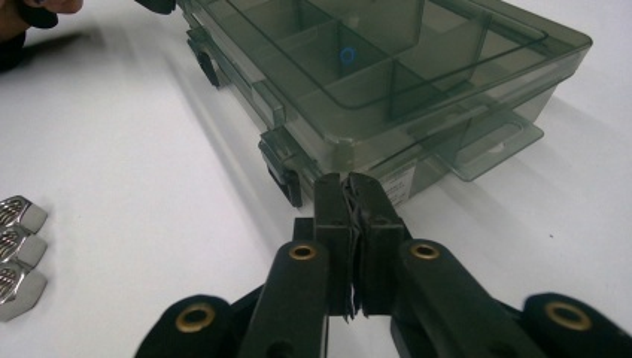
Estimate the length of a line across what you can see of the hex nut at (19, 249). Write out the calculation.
Physical size ~ 1.5 cm
Edges: (17, 261), (25, 229)
Size in pixels = sqrt((25 - 17)**2 + (261 - 229)**2) = 33 px
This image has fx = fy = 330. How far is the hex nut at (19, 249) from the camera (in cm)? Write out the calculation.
Distance from the camera = focal length * physical size / size in pixels = 330 * 1.5 / 33 = 15.0 cm
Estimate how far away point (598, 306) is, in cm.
11.8
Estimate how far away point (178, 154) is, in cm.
18.8
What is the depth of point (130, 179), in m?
0.180
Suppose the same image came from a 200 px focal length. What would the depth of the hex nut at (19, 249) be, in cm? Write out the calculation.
Distance from the camera = focal length * physical size / size in pixels = 200 * 1.5 / 33 = 9.1 cm
